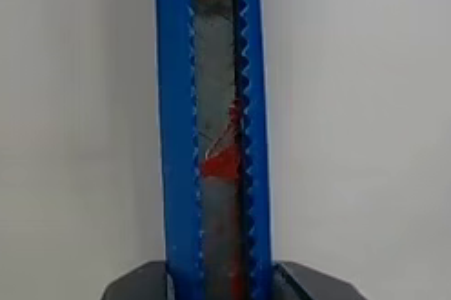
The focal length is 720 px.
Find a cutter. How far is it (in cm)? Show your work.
Position in the image: (213, 122)
Opposite edges: (160, 141), (265, 137)
Span in pixels = sqrt((265 - 160)^2 + (141 - 137)^2) = 105 px
Actual span: about 1.5 cm
Depth = focal length * actual span / span in pixels = 720 * 1.5 / 105 = 10.3 cm
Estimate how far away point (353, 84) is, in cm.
11.4
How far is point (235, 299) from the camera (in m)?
0.10
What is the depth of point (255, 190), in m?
0.10
